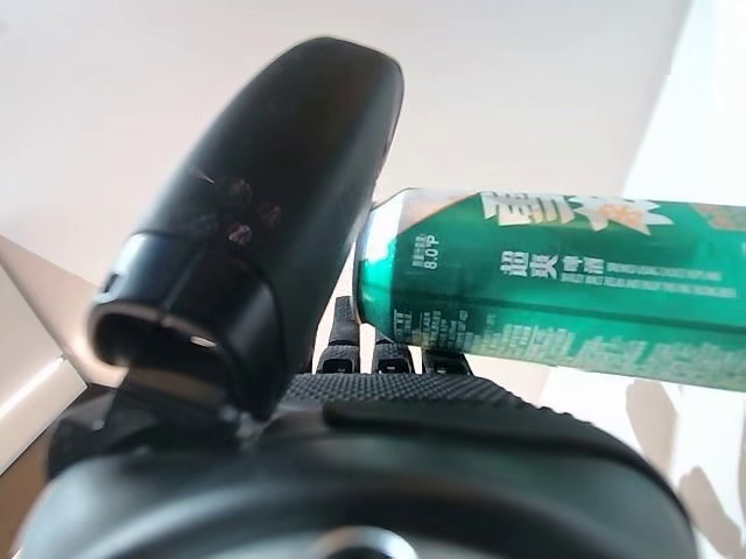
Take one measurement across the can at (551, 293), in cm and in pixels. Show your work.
True size: about 5.7 cm
Edge pixels: (547, 363), (558, 195)
Apparent size = sqrt((558 - 547)^2 + (363 - 195)^2) = 168 px
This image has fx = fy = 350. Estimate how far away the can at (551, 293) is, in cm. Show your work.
Distance from the camera = focal length * true size / apparent size = 350 * 5.7 / 168 = 11.9 cm
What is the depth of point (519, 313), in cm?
11.1
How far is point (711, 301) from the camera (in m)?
0.102
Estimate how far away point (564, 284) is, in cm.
10.7
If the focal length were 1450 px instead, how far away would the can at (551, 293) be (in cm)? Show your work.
Distance from the camera = focal length * true size / apparent size = 1450 * 5.7 / 168 = 49.2 cm
